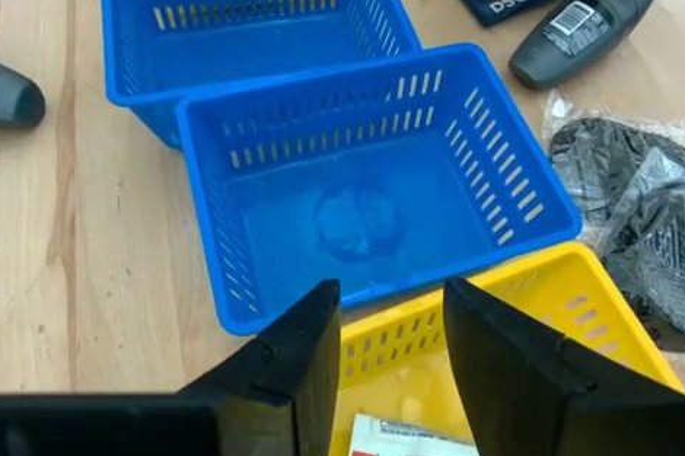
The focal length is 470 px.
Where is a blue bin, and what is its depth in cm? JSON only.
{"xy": [220, 18], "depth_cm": 30.1}
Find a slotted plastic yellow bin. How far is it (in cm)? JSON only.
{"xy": [554, 284], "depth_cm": 20.3}
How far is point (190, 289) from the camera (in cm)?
23.0
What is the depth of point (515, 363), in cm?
7.0
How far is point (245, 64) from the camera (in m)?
0.297
